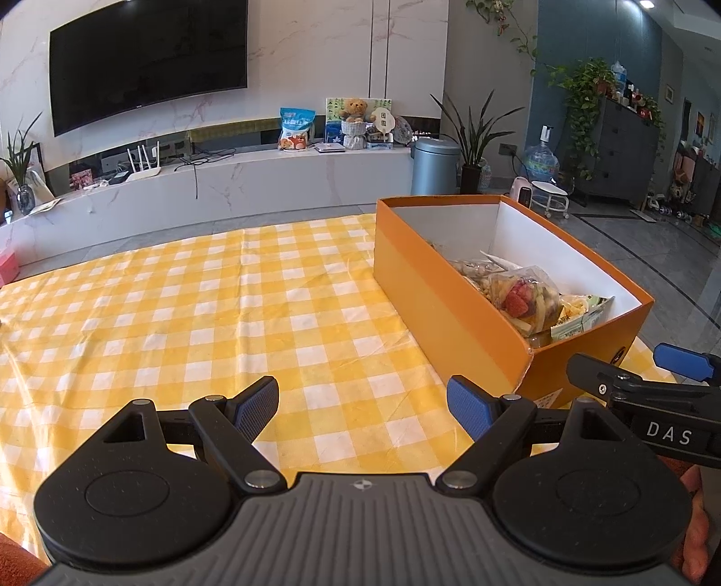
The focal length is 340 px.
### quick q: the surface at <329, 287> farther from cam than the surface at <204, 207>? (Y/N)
N

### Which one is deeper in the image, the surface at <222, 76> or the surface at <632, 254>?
surface at <632, 254>

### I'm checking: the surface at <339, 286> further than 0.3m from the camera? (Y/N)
Y

